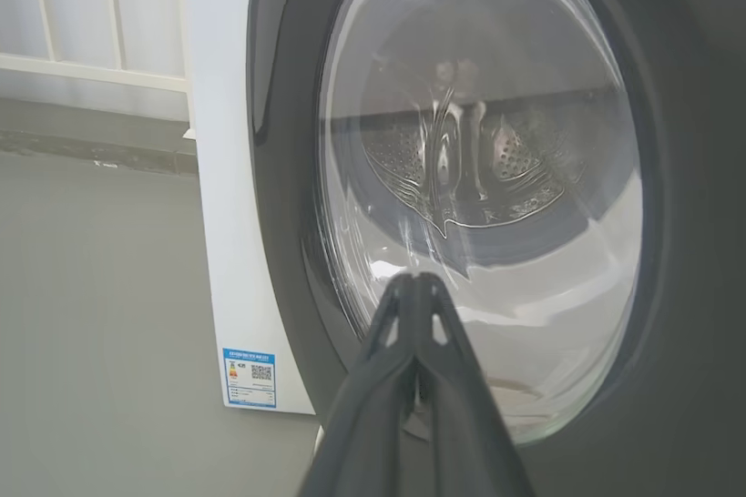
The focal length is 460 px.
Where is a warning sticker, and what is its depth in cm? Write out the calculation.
Pixel: (249, 367)
Edges: (226, 378), (274, 378)
Size in pixels = 274 - 226 = 48 px
Actual size ≈ 6.3 cm
Depth = focal length × actual size / size in pixels = 460 × 6.3 / 48 = 60.4 cm
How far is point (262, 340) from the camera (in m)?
0.559
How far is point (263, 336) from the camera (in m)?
0.556
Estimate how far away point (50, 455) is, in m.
0.543
